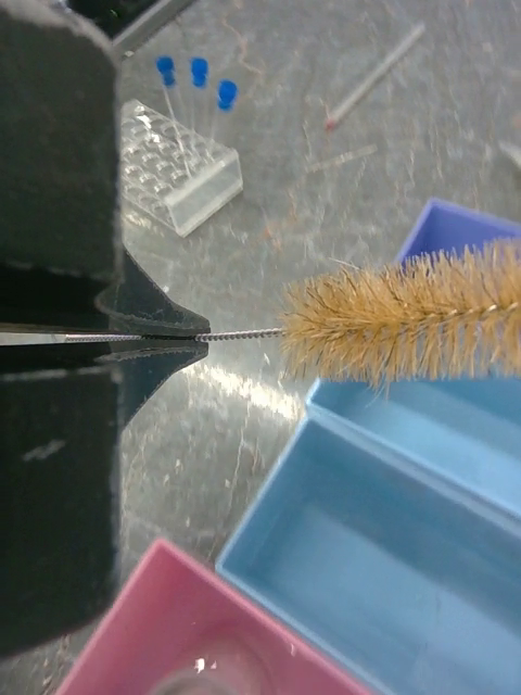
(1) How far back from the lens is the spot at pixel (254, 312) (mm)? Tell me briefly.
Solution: Roughly 304 mm.
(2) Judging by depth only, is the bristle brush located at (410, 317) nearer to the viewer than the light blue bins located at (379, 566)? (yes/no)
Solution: Yes
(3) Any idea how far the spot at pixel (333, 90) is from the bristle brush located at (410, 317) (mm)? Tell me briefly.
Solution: 420 mm or so.
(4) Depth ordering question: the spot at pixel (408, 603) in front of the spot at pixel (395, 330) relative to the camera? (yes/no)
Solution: No
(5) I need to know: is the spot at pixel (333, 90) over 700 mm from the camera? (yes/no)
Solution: No
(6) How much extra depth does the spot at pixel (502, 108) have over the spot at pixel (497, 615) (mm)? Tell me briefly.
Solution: The spot at pixel (502, 108) is 190 mm farther back.
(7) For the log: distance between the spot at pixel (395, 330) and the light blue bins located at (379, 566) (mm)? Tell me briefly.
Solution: Approximately 168 mm.
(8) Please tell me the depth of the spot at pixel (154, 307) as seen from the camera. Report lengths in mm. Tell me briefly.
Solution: It's roughly 93 mm from the lens.
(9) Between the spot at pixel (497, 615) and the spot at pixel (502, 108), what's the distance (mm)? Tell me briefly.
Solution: Somewhere around 413 mm.
